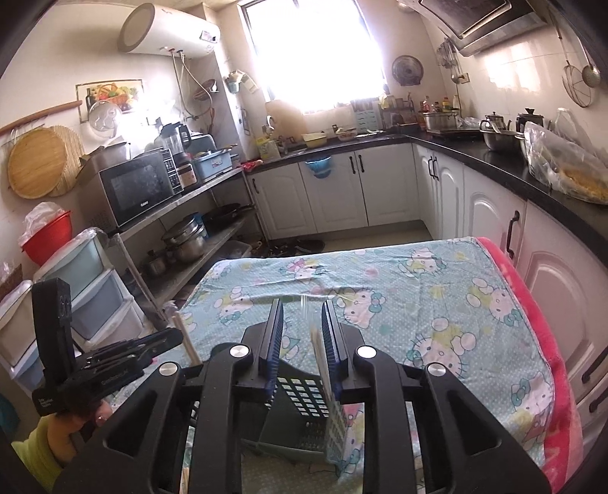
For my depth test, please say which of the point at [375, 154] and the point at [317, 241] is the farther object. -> the point at [317, 241]
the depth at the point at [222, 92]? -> 5.4 ft
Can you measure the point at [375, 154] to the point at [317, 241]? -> 2.7 ft
